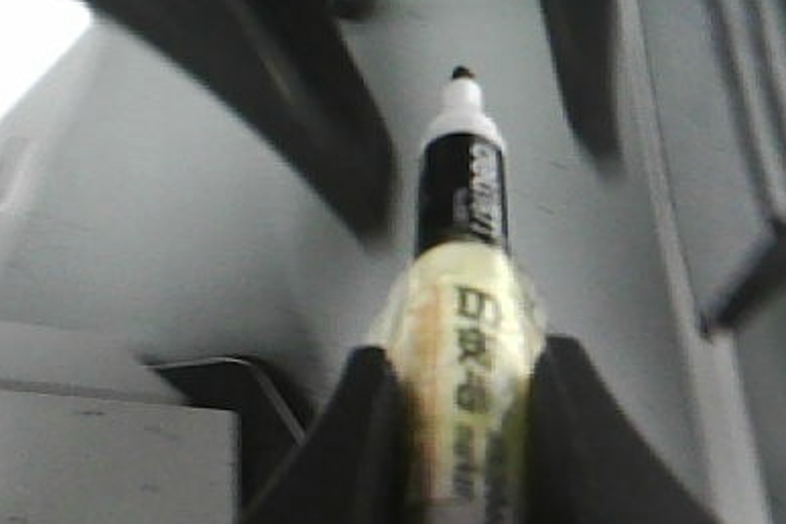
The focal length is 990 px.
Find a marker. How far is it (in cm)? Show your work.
Position in the image: (460, 332)
Edges: (393, 362), (533, 362)
Apparent size = 533 - 393 = 140 px
True size ≈ 1.6 cm
Distance = focal length · true size / apparent size = 990 · 1.6 / 140 = 11.3 cm
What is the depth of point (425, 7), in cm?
126.0
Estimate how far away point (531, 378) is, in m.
0.108
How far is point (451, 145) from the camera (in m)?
0.152
